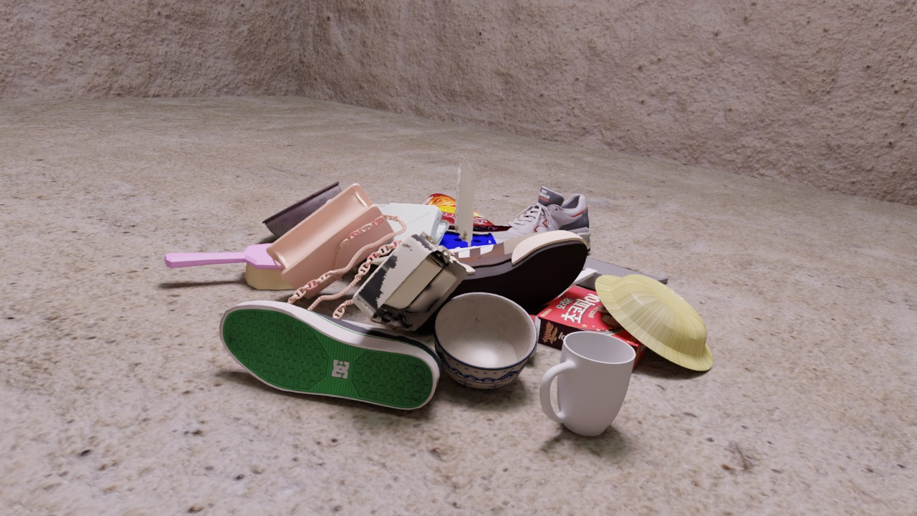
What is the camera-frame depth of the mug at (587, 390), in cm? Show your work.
Edge pixels: (614, 337), (565, 427)
Physical span across the view: about 10.2 cm
Apparent span = sqrt((614 - 565)^2 + (427 - 337)^2) = 102 px
Focal length: about 660 px
Distance = focal length * physical span / apparent span = 660 * 10.2 / 102 = 66.0 cm
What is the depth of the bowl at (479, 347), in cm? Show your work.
Edge pixels: (434, 341), (537, 341)
Physical span across the view: about 11.6 cm
Apparent span = 537 - 434 = 103 px
Distance = focal length * physical span / apparent span = 660 * 11.6 / 103 = 74.3 cm
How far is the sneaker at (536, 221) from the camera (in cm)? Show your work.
Edge pixels: (493, 234), (590, 243)
Physical span across the view: about 18.1 cm
Apparent span = sqrt((590 - 493)^2 + (243 - 234)^2) = 97 px
Distance = focal length * physical span / apparent span = 660 * 18.1 / 97 = 123.2 cm
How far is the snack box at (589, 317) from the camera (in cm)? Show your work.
Edge pixels: (539, 323), (646, 347)
Physical span across the view: about 14.8 cm
Apparent span = sqrt((646 - 539)^2 + (347 - 323)^2) = 110 px
Distance = focal length * physical span / apparent span = 660 * 14.8 / 110 = 88.8 cm
